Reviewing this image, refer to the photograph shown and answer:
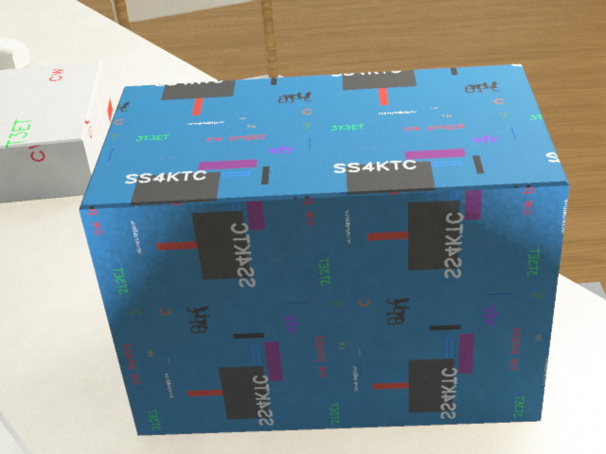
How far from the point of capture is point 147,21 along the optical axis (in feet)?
13.536

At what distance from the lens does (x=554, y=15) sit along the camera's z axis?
387.0cm

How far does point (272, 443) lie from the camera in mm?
269

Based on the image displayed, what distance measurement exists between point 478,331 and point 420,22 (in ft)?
12.467

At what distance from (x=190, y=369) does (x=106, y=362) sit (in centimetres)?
5.6

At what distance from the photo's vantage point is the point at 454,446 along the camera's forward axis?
0.864 feet

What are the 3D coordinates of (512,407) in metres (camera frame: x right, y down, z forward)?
(0.060, 0.052, 0.264)

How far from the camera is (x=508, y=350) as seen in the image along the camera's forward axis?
0.251m

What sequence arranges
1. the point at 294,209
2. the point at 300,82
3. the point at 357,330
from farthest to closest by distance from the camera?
the point at 300,82 > the point at 357,330 > the point at 294,209

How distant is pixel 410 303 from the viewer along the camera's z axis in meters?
0.242

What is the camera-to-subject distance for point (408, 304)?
9.52 inches

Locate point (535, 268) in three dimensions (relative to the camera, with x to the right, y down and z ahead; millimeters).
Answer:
(59, 10, 234)

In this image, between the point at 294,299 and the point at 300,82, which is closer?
the point at 294,299

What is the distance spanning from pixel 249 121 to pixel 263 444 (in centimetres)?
9.4

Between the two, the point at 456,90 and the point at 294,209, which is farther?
the point at 456,90

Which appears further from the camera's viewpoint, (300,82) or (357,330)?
(300,82)

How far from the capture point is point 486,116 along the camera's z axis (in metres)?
0.246

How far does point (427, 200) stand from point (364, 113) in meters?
0.042

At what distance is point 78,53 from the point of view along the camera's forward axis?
500 mm

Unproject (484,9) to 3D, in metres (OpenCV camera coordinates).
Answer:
(0.784, -0.940, 3.967)

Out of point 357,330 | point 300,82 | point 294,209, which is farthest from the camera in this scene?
point 300,82

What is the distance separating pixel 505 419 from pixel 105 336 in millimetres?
135

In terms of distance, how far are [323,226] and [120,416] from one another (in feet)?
0.330
